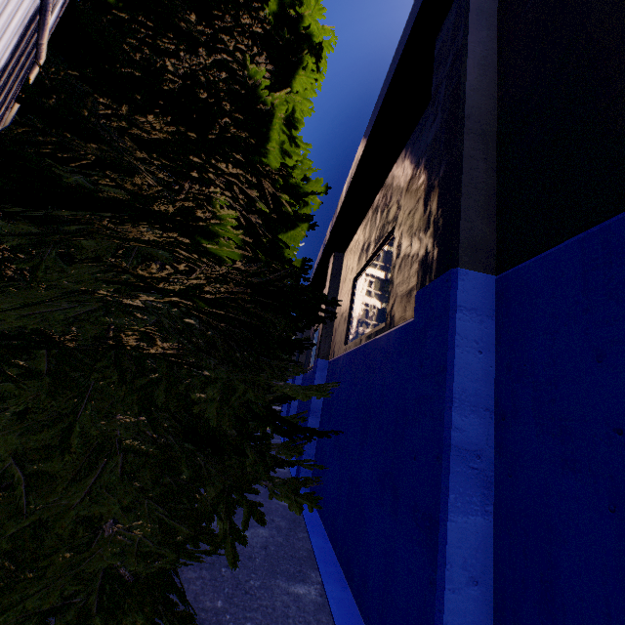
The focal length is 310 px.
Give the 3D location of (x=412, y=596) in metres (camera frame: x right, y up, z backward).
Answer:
(0.98, -2.79, -3.07)

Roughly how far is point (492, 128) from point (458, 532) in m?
4.71

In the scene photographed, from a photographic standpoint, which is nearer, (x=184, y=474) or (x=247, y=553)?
(x=184, y=474)

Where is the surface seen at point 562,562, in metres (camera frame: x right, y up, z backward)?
(1.78, -1.78, -2.22)

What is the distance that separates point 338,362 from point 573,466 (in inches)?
352

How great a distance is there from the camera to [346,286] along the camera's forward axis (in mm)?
12500

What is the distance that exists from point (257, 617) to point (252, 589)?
28.5 inches

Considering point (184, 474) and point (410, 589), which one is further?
point (184, 474)

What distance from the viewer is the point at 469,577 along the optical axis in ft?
9.04

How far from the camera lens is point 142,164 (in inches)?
186

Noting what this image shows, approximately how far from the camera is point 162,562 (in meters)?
2.26

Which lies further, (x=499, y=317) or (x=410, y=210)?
(x=410, y=210)

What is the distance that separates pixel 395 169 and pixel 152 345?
814 centimetres

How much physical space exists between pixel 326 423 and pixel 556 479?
9.22 metres

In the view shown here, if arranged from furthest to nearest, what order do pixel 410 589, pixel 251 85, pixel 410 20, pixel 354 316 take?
pixel 354 316, pixel 410 20, pixel 251 85, pixel 410 589

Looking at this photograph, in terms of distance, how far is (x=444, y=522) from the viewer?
2855 mm

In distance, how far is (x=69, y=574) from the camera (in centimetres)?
226

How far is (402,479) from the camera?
147 inches

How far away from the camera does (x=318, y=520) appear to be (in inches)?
361

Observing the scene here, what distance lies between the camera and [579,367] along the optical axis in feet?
7.79

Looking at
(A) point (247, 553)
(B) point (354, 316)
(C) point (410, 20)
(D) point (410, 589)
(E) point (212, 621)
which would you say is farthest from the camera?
(B) point (354, 316)

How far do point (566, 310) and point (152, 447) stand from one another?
197 inches

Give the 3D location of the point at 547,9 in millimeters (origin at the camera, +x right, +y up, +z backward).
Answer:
(2677, 3457, -3562)
